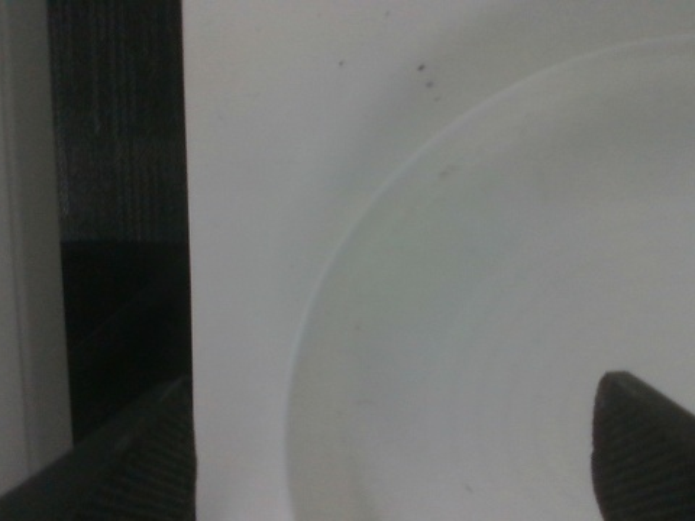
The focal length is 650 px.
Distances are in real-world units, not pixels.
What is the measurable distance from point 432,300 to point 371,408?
0.033 metres

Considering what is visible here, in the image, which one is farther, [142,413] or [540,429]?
[540,429]

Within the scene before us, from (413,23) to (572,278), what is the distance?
0.072 metres

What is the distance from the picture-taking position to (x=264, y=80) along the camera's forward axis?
0.156m

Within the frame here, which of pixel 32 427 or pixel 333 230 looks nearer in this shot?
pixel 333 230

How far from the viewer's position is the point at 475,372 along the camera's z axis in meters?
0.167

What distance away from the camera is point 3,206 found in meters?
0.175

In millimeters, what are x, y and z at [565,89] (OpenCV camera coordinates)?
(51, -40, 152)

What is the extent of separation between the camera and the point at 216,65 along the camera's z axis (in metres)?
0.156

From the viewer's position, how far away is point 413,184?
0.159 meters

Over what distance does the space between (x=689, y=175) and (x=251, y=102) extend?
4.14 inches

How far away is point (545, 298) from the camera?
0.162m

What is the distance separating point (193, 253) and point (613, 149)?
0.105 metres

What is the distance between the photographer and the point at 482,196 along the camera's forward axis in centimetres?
15.8

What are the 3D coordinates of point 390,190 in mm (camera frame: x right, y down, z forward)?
(10, -17, 159)

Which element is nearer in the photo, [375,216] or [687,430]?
[687,430]

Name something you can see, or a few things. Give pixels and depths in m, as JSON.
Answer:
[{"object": "white bowl", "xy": [588, 246], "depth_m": 0.158}]

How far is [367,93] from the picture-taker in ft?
0.508
